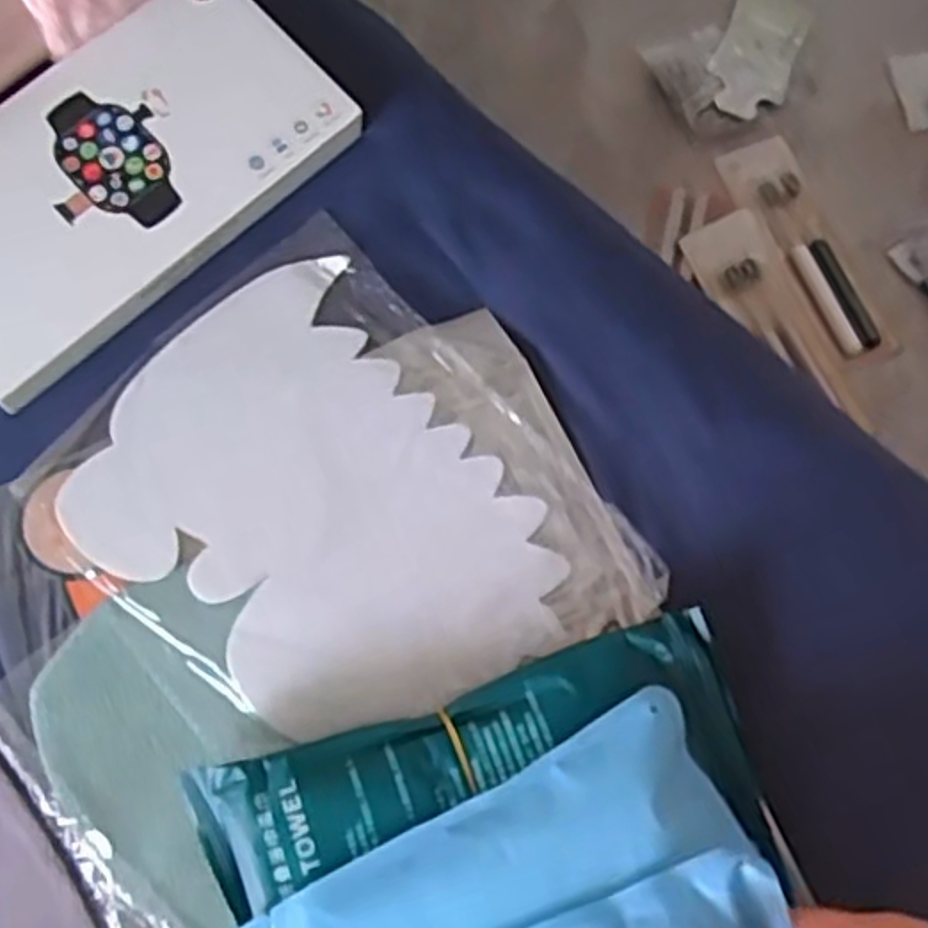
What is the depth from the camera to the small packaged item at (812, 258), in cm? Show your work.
Edges: (746, 146), (862, 356)
Physical span across the line of sight ≈ 22.1 cm
Apparent span = √((862 − 746)² + (356 − 146)²) = 240 px
Focal length ≈ 1030 px
Depth = focal length × physical span / apparent span = 1030 × 22.1 / 240 = 94.8 cm
